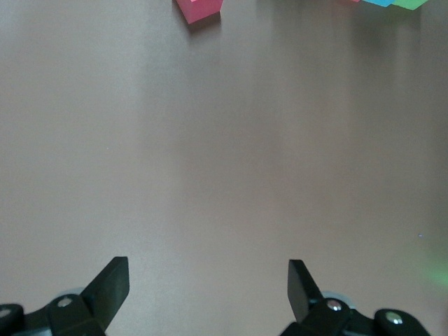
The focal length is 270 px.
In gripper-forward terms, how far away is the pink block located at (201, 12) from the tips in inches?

around 11.2 inches

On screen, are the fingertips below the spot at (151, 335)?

no

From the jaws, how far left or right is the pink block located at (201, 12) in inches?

1.2 inches to the left

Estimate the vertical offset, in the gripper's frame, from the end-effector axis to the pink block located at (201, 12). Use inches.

11.3 inches up

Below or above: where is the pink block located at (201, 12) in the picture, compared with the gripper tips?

above

